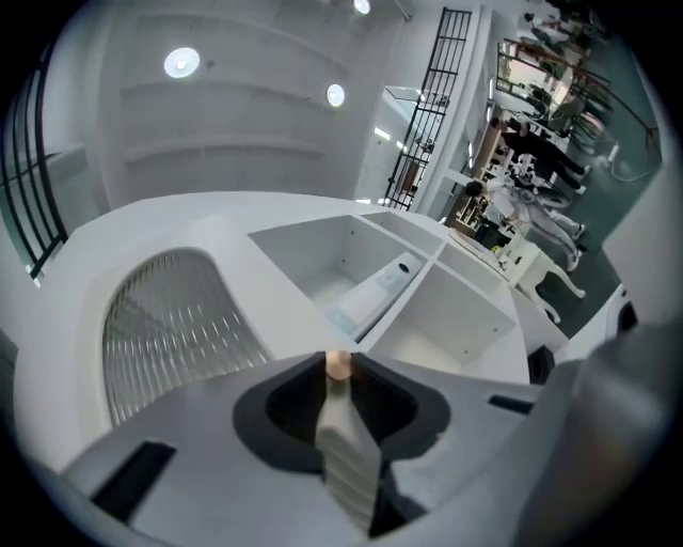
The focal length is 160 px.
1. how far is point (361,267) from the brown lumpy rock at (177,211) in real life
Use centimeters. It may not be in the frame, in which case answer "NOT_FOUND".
NOT_FOUND
2. What is the depth value of point (462,180)? Use centimeters.
276.6
3. Where in the image can you see a small tan knob? It may not be in the frame, in which case answer "NOT_FOUND".
(337,366)
4. I want to know how far point (397,337) is from the camera. Use centimeters.
47.1
